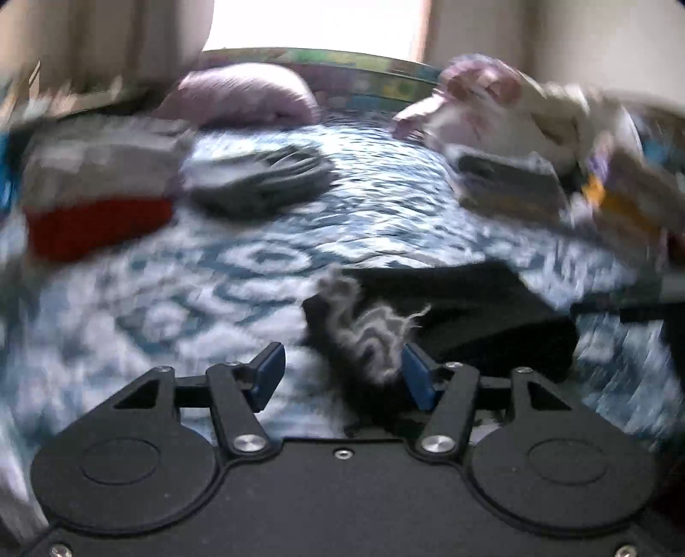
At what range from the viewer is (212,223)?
364mm

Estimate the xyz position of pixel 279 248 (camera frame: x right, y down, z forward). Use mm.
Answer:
(-68, -30, 330)

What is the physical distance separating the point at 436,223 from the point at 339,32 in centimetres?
164.5

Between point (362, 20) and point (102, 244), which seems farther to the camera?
point (362, 20)

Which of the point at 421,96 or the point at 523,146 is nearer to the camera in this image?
the point at 523,146

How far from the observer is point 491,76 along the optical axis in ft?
2.451

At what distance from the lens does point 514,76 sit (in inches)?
28.99

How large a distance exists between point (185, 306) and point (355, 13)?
1933mm

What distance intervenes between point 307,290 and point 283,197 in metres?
0.204

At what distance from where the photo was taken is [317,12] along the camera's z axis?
4.382 ft

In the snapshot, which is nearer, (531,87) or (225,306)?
(225,306)

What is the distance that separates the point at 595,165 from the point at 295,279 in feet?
2.365

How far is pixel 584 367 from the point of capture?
0.225 metres

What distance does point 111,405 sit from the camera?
62 millimetres

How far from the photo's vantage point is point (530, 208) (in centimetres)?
55.7

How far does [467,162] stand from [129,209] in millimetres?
553

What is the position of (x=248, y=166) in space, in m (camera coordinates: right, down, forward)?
(-0.162, -0.188, 0.500)

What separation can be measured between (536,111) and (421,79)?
1.002 metres

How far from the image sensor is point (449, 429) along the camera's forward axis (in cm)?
6.4

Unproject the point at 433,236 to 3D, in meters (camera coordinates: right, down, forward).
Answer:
(0.120, -0.054, 0.411)

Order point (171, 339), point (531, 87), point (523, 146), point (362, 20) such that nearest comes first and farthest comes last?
1. point (171, 339)
2. point (531, 87)
3. point (523, 146)
4. point (362, 20)

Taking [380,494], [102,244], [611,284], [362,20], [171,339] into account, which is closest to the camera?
[380,494]

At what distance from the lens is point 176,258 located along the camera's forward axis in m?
0.288
